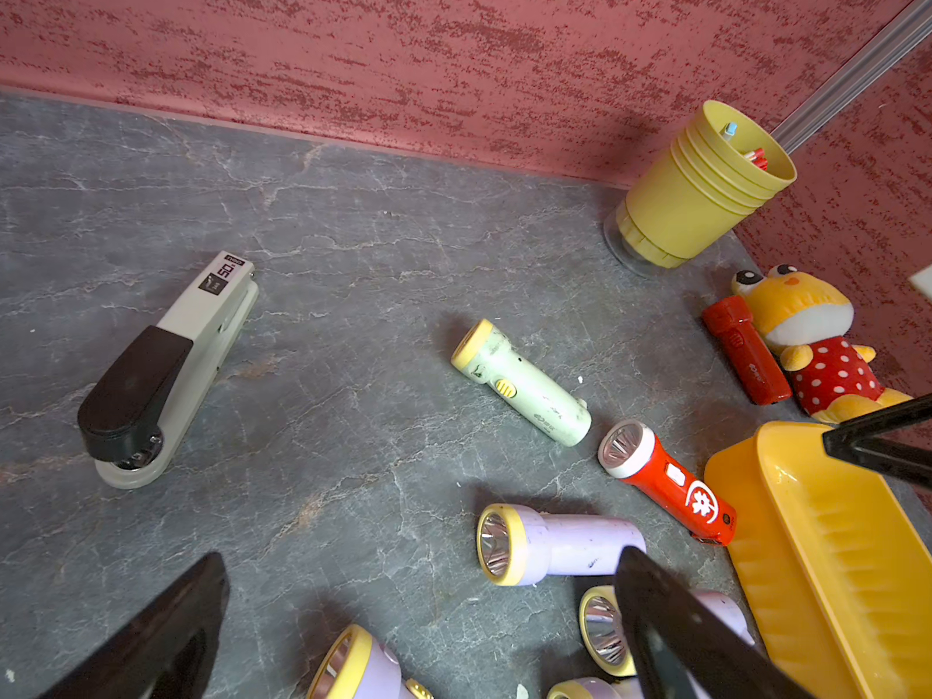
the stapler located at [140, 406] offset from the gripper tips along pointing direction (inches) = 3.9
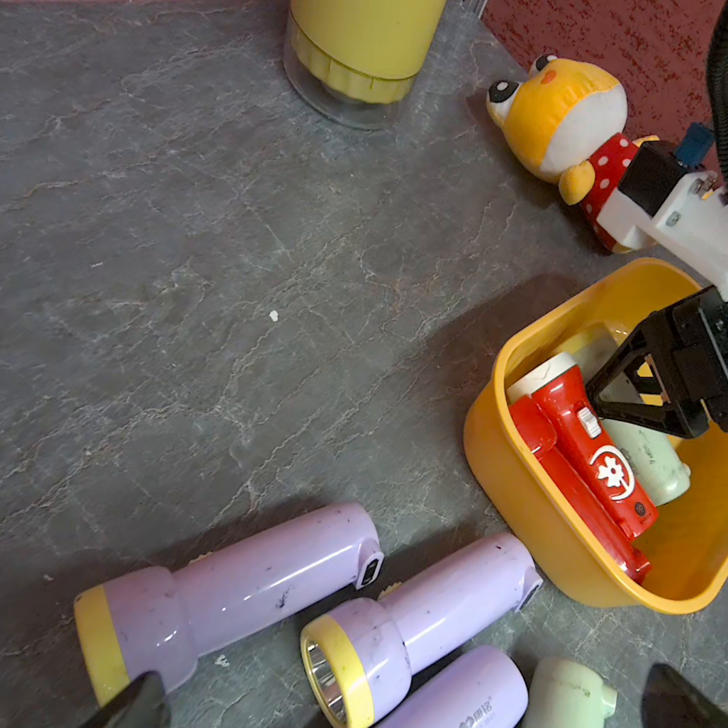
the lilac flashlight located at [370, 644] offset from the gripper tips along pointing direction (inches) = 2.8
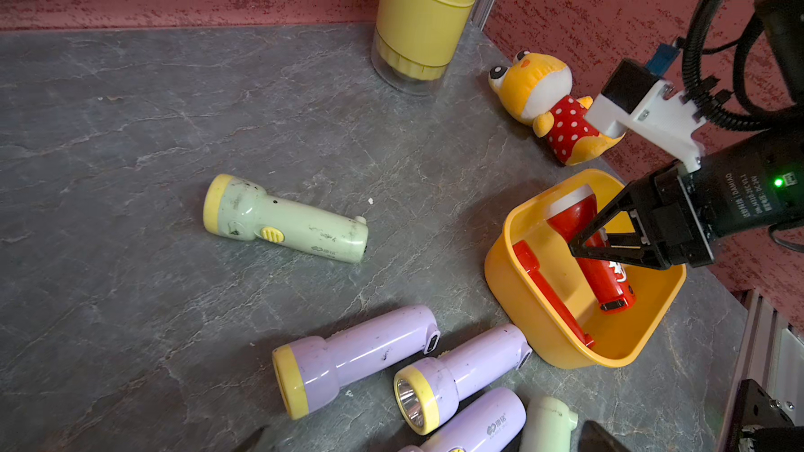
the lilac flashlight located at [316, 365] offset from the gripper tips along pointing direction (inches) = 3.3
